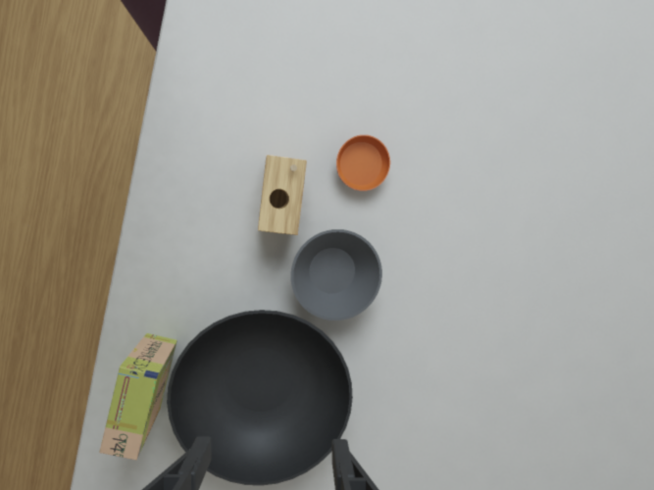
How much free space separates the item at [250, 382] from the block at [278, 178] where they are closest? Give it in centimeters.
6.8 centimeters.
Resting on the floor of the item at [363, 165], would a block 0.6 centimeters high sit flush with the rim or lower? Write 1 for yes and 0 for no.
1
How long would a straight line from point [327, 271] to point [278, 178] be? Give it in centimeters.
10.9 centimeters.
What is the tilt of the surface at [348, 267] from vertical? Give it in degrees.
89°.
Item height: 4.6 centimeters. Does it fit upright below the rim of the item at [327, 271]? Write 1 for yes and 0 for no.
0
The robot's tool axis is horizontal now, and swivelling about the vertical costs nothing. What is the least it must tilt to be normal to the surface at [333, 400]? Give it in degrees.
34°.
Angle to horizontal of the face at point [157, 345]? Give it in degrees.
90°.
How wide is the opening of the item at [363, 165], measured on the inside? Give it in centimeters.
4.9 centimeters.
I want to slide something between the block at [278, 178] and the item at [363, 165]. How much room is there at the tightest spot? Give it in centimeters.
3.1 centimeters.
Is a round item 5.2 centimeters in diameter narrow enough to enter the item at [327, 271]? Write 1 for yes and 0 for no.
1
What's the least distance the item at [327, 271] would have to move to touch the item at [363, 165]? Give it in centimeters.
4.3 centimeters.
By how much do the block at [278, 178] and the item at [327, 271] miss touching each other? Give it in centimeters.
1.1 centimeters.
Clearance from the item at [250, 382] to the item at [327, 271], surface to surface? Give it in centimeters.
1.0 centimeters.
